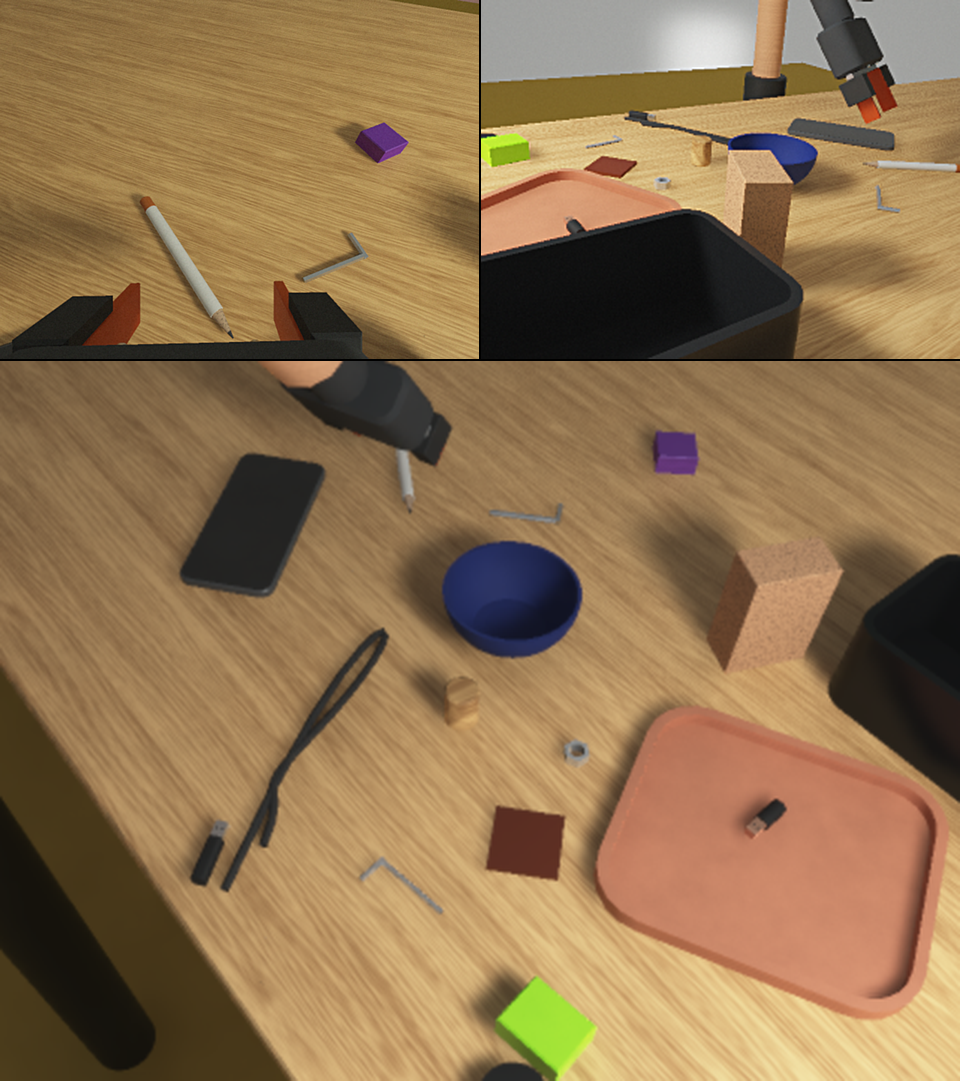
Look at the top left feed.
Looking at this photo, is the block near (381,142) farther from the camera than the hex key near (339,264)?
Yep

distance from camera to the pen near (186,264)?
~19.8 cm

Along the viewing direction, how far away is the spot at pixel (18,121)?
~30.4 cm

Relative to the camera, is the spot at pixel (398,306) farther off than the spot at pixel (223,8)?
Nope

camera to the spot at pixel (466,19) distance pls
~52.5 cm

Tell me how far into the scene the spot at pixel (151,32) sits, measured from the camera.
~44.9 cm

